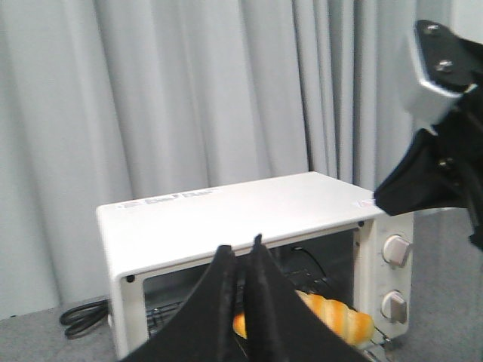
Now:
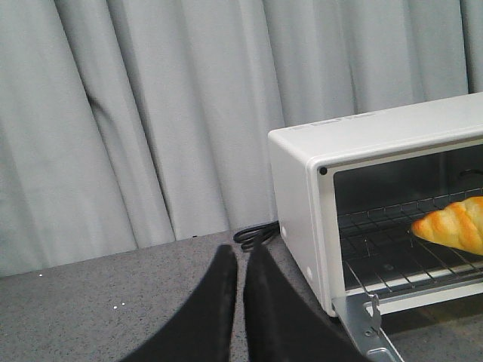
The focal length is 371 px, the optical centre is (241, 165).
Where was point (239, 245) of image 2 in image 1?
[64, 329]
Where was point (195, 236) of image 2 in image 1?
[13, 316]
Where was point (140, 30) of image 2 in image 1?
out of view
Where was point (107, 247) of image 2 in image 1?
out of view
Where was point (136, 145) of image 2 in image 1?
out of view
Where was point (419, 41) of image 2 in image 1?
[266, 114]
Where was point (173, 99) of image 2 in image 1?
out of view
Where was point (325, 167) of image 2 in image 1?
[132, 275]
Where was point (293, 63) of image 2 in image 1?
[143, 125]
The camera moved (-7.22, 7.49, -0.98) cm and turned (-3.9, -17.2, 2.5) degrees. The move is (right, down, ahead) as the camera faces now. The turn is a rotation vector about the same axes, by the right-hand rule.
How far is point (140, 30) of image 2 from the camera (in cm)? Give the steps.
Same point in image 1: out of view, so can't triangulate
Estimated depth ≈ 60.9 cm
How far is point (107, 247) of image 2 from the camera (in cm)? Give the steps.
Same point in image 1: out of view, so can't triangulate
Estimated depth ≈ 70.0 cm
